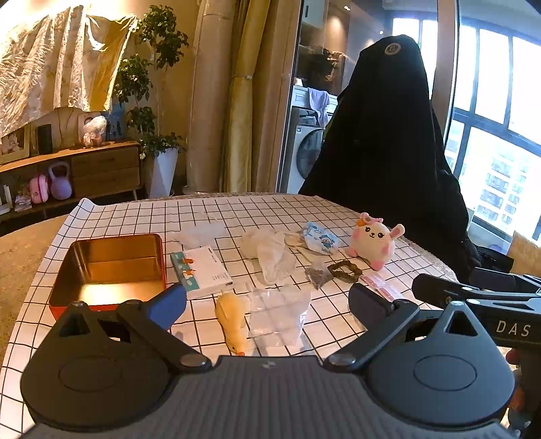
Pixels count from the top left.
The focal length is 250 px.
Let me know the depth of the point at 364,342.
~65 mm
Depth estimate for the point at 298,81, please.
~1733 mm
Which one's further back, the point at 207,166 or the point at 88,259?
the point at 207,166
I want to know how far the point at 304,256 is from the camera.
~539 mm
